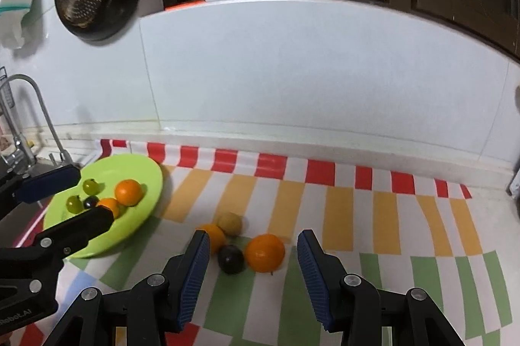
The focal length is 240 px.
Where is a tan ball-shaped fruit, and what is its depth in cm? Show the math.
Location: (230, 224)
Edge pixels: (215, 219), (241, 229)
Apparent span = √((241 − 215)² + (229 − 219)²) = 28 px
Actual span ≈ 3.1 cm
Distance from the camera = focal length × actual span / apparent span = 240 × 3.1 / 28 = 26.6 cm
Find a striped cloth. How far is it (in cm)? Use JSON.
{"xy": [364, 253], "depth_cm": 23.0}
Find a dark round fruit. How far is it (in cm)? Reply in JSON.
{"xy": [230, 259], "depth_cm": 21.7}
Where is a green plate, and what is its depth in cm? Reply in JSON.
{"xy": [138, 215], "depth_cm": 27.1}
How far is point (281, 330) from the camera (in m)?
0.175
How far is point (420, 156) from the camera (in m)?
0.297
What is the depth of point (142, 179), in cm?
33.2
